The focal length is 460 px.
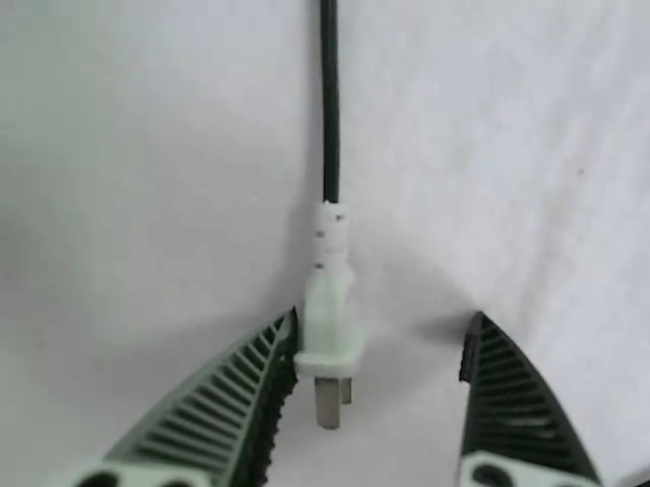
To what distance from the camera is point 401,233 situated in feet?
0.40

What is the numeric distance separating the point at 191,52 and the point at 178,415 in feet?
0.26

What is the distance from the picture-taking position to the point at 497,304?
12.8cm

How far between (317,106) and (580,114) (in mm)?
62

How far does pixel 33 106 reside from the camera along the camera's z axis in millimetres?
112

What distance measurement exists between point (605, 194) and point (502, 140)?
3.0 centimetres

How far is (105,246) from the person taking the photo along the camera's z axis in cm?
12.7

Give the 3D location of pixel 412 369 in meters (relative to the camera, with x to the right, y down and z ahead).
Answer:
(0.027, 0.038, 0.137)

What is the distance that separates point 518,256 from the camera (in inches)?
4.82

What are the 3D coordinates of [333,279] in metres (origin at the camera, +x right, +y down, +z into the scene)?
(0.003, 0.010, 0.118)

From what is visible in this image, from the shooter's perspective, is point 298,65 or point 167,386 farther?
point 167,386

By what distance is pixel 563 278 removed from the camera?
0.406ft

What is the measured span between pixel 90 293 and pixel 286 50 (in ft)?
0.29

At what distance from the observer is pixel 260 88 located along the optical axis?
0.11 m

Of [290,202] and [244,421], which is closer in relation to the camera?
[244,421]

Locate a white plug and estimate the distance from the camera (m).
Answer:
(327, 319), 0.114 m

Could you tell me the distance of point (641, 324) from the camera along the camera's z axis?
0.13m

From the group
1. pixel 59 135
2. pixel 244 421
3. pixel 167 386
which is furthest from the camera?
pixel 167 386
